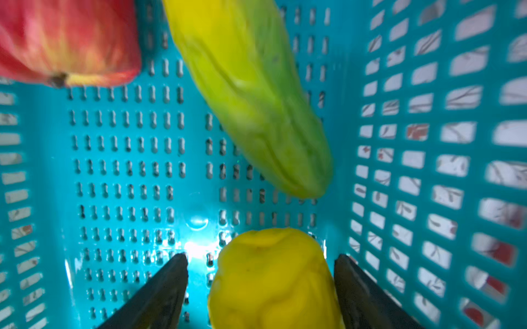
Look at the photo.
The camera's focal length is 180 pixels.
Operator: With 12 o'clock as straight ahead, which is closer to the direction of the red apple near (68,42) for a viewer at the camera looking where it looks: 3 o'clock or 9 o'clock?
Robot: 9 o'clock
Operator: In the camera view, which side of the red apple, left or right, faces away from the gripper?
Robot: left
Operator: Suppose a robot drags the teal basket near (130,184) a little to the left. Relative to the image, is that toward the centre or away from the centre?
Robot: away from the centre
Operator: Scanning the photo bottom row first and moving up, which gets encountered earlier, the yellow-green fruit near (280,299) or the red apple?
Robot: the yellow-green fruit
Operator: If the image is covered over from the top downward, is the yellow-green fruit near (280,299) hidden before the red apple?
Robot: no
